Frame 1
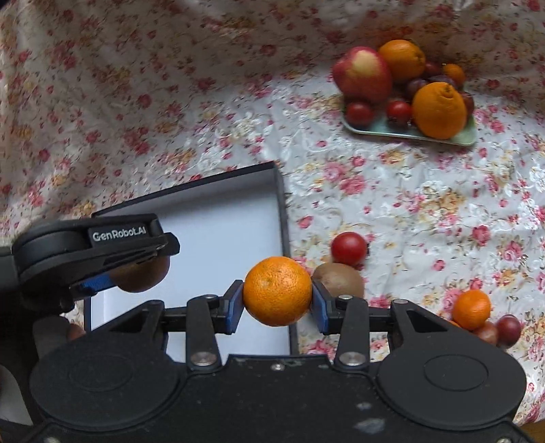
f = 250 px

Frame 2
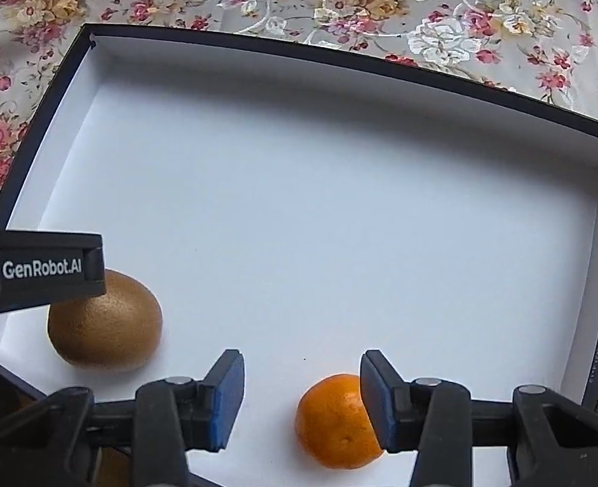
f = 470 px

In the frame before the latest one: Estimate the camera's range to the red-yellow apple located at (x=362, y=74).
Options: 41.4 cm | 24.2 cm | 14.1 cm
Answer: 24.2 cm
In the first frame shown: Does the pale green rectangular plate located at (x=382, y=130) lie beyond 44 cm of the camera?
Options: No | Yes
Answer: No
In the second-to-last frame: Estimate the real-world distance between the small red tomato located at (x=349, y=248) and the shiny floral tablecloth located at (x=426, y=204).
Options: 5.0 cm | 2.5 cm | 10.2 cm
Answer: 10.2 cm
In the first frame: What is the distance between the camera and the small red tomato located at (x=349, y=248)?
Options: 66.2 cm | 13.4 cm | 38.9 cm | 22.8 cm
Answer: 22.8 cm
